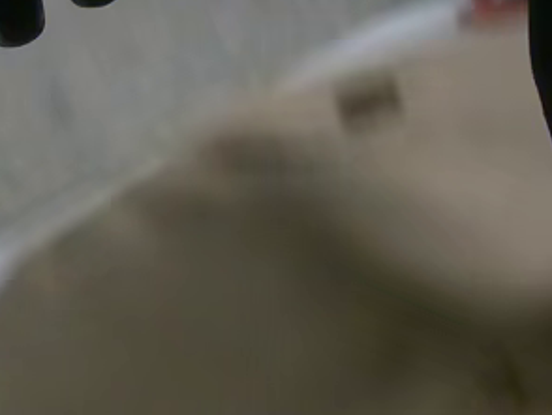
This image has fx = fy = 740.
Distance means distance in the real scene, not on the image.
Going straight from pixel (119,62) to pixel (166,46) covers 0.05 m.
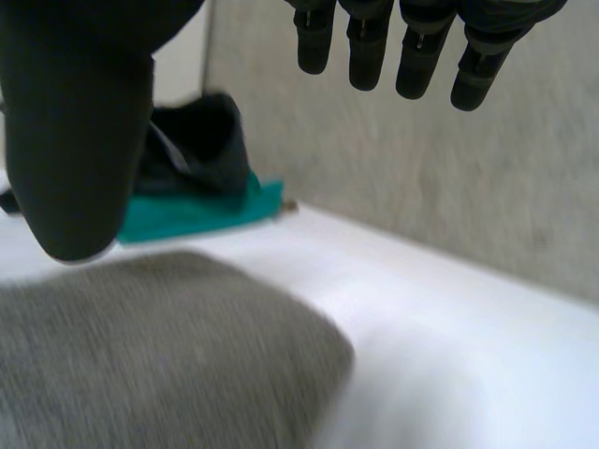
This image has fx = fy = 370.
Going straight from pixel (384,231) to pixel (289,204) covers 0.19 m.
